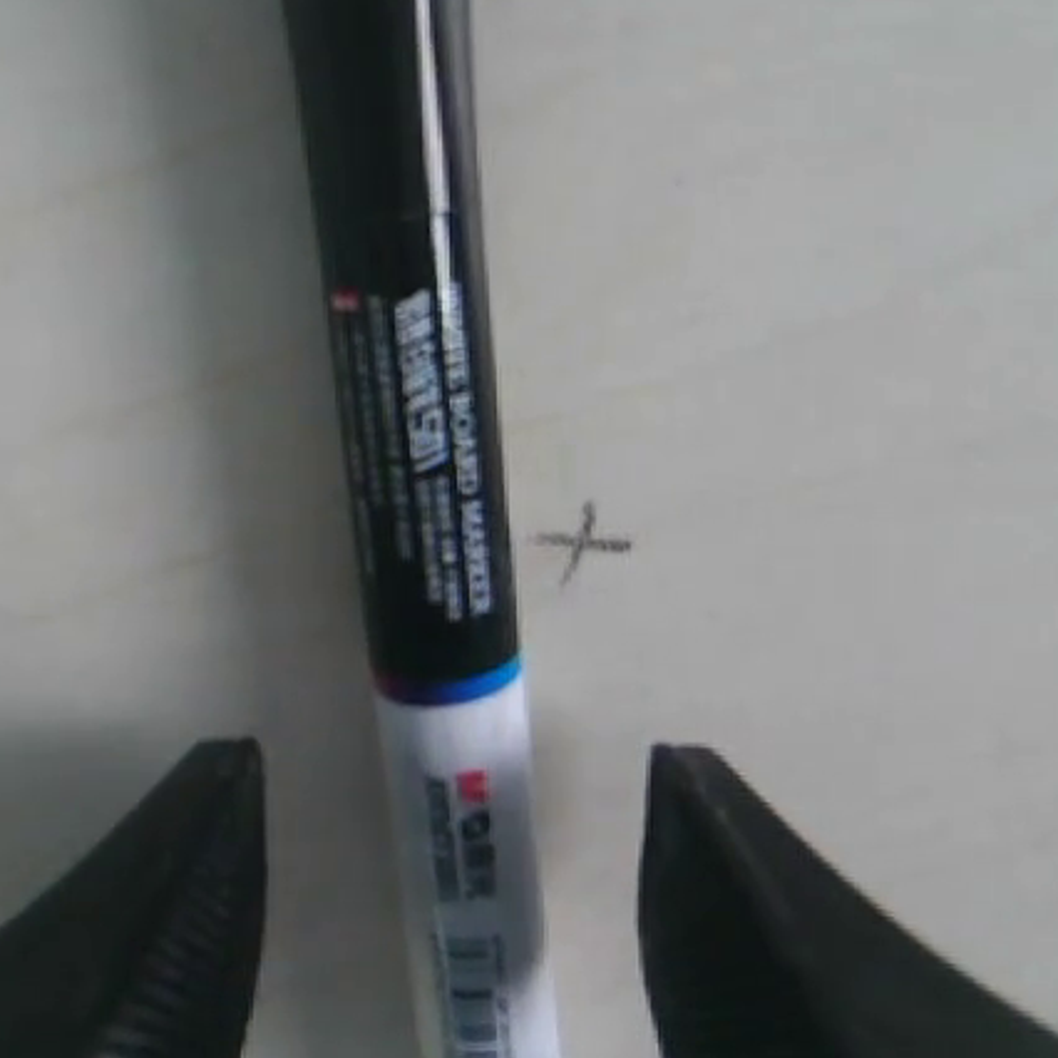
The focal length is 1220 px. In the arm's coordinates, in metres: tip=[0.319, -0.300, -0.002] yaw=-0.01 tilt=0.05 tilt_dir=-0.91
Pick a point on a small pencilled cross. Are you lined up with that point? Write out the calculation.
Small pencilled cross: at (587, 545)
Where the gripper would land: (469, 834)
Error right in the picture ~ 0.013 m
Error up in the picture ~ 0.024 m
Picture right, in the arm's axes = (cos(yaw), sin(yaw)) = (cos(-0.01), sin(-0.01)) = (1.000, -0.010)
Picture up, in the arm's axes = (-sin(yaw), cos(yaw)) = (0.010, 1.000)
Move = error right * picture right + error up * picture up = 0.013 * (1.000, -0.010) + 0.024 * (0.010, 1.000) = (0.013, 0.024) m
New position = tip + move = (0.319, -0.300) + (0.013, 0.024) = (0.332, -0.276) m
Length of the move = sqrt(0.013**2 + 0.024**2) = 0.027 m
Lined up (within 0.02 m)? 0.027 >= 0.02, so no
